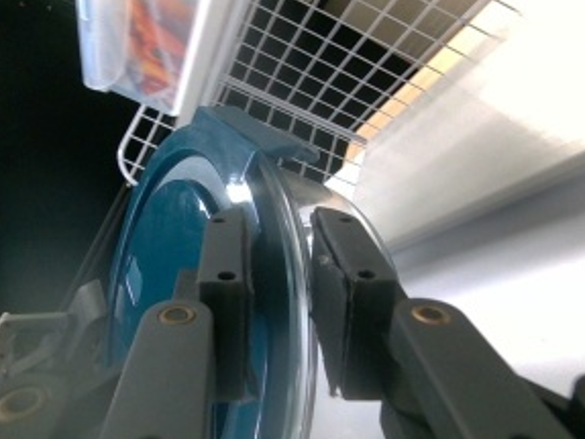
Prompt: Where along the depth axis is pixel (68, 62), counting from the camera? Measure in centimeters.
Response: 145.7 centimetres

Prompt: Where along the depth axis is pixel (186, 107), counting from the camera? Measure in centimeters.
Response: 27.2 centimetres

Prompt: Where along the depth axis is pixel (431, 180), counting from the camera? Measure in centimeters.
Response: 33.8 centimetres

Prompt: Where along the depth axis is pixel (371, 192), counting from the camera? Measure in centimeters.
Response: 43.4 centimetres

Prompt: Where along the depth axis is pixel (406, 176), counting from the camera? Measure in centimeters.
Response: 37.7 centimetres

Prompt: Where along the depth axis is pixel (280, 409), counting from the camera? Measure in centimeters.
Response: 9.0 centimetres

